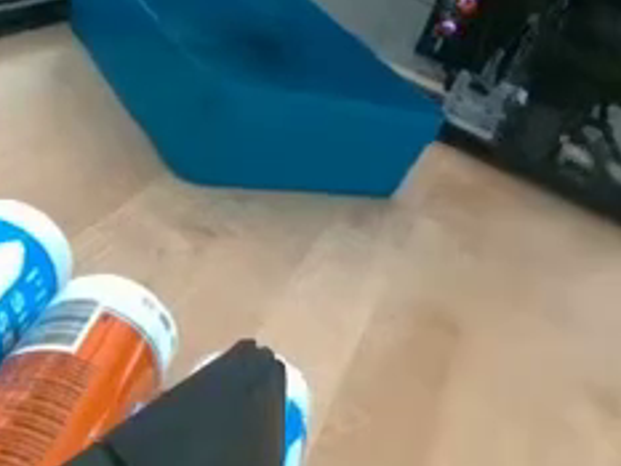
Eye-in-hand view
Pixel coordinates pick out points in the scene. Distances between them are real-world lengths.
The direct distance between point <347, 435> and point <9, 25> works out to 0.386 metres.
The distance between the lens and point <595, 46> is 0.684 metres.
The estimated depth of point <331, 65> from the camera is 0.658 metres.
In this photo, of point <393, 366> and point <9, 25>, the one closer to the camera is point <393, 366>.
